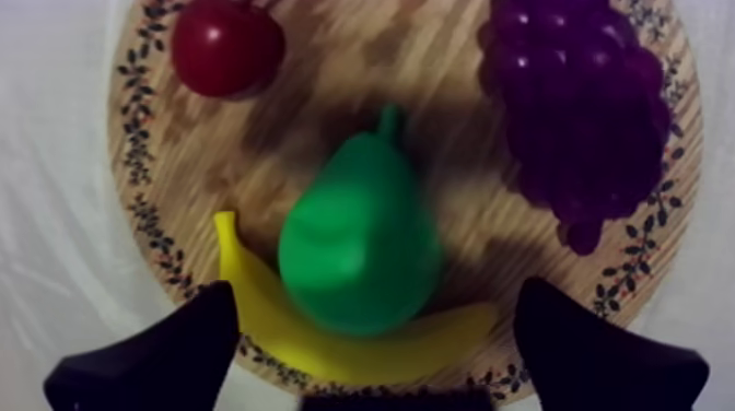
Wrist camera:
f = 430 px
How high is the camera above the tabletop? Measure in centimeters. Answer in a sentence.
It's 20.1 cm up.
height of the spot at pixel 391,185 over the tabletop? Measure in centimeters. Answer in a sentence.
Its height is 4.3 cm.
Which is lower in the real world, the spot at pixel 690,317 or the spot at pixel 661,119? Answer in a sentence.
It's the spot at pixel 690,317.
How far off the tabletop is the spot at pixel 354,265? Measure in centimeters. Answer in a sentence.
It's 6.2 cm up.
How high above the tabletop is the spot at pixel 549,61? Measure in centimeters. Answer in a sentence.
Its height is 4.9 cm.
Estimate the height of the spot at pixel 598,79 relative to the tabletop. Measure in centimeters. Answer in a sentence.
It's 5.6 cm up.
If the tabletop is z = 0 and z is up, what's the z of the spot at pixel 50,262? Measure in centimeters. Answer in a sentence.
It's 0.0 cm up.
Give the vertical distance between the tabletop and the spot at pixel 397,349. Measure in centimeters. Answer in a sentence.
Its height is 3.4 cm.
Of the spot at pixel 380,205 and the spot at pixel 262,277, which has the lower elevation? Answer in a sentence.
The spot at pixel 262,277 is lower.
